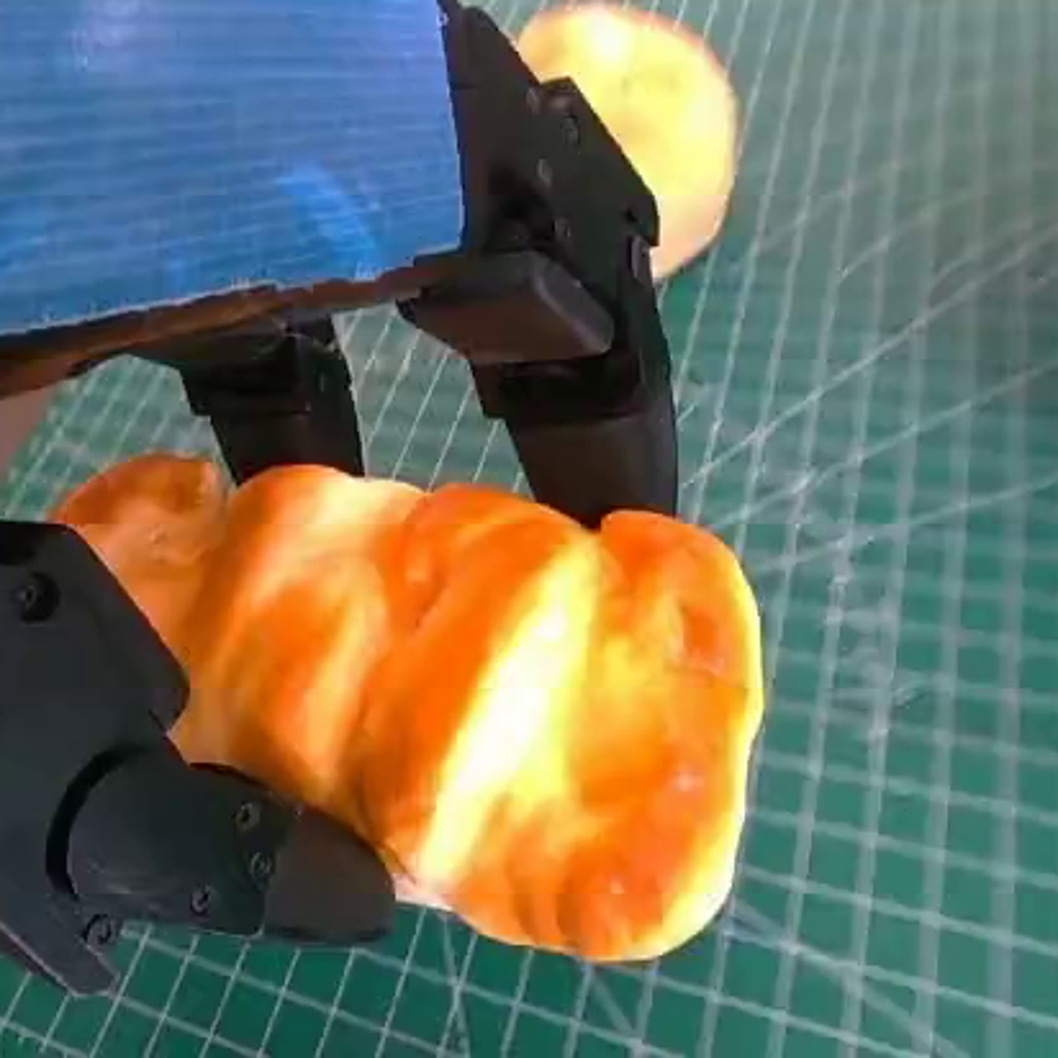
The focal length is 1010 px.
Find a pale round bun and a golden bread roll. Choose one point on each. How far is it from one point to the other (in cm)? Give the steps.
Pale round bun: pixel (658, 88), depth ≈ 22.1 cm
Golden bread roll: pixel (573, 802), depth ≈ 11.7 cm
Difference across the image ≈ 12.4 cm
Depth difference = 22.1 − 11.7 = 10.4 cm
Distance = √(difference across the image² + depth difference²) = √(12.4² + 10.4²) = 16.2 cm
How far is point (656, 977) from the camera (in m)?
0.15
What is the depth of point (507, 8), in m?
0.34
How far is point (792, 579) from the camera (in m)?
0.19
